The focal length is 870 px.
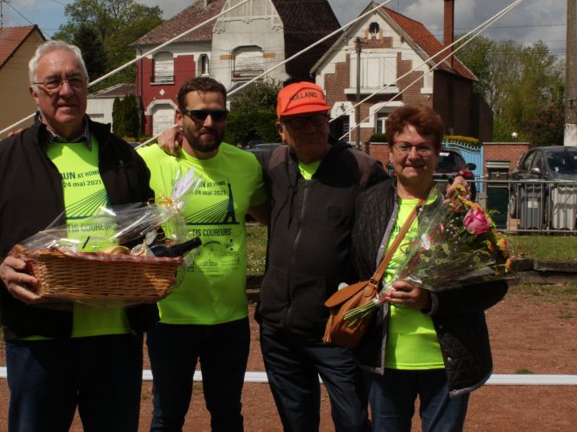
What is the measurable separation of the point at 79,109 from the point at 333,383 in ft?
5.22

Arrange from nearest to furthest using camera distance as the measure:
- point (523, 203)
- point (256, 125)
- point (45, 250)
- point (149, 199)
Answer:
point (45, 250)
point (149, 199)
point (523, 203)
point (256, 125)

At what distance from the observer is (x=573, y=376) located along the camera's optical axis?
6.60 m

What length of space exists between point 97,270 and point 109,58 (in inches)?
2772

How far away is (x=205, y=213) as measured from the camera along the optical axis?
3.79 m

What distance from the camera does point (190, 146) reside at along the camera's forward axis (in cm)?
389

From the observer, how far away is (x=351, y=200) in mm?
3798

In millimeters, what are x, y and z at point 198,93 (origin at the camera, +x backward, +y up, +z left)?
(-3772, 536, 396)

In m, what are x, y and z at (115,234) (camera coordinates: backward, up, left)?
(-3.06, -0.07, 0.61)

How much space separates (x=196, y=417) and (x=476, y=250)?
274 centimetres

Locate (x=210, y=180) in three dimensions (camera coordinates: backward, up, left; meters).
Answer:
(-3.86, 0.16, 0.35)

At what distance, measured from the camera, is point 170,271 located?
299cm

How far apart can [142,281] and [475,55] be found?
261ft

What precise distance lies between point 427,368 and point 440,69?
3983 cm

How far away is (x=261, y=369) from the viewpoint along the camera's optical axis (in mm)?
6768

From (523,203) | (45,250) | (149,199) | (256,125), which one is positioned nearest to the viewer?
(45,250)

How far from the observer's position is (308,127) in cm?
386

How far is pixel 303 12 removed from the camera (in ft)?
157

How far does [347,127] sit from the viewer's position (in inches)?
1620

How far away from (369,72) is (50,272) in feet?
138

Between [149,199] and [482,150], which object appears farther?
[482,150]

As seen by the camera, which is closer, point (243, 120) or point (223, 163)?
point (223, 163)

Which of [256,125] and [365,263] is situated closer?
[365,263]
